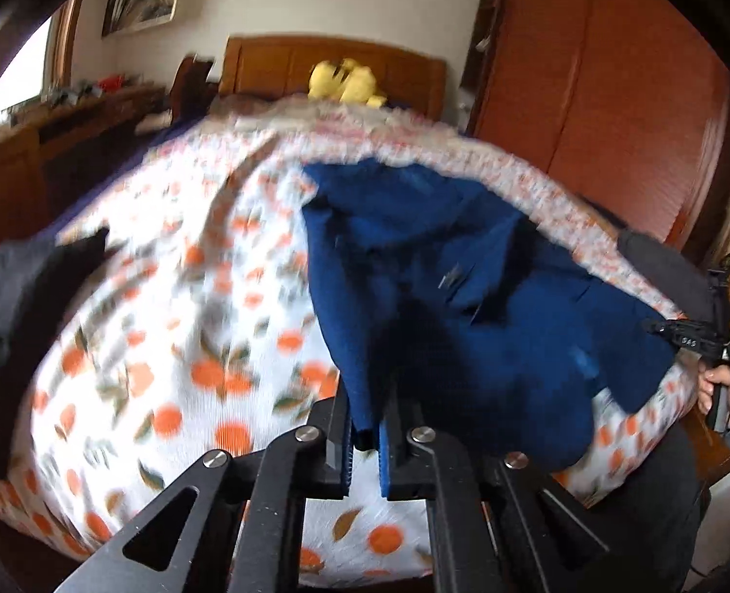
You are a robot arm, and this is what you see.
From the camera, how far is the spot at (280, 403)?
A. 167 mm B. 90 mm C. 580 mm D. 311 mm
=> A
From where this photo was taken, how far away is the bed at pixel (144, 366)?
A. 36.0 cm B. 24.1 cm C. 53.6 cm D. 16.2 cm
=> D
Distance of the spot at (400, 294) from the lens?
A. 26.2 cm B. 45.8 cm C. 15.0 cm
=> A
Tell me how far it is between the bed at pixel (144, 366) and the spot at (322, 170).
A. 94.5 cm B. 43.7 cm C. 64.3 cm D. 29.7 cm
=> B
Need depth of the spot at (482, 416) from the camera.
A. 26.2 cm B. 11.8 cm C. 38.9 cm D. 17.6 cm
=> D
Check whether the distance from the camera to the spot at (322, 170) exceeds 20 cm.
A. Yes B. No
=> A
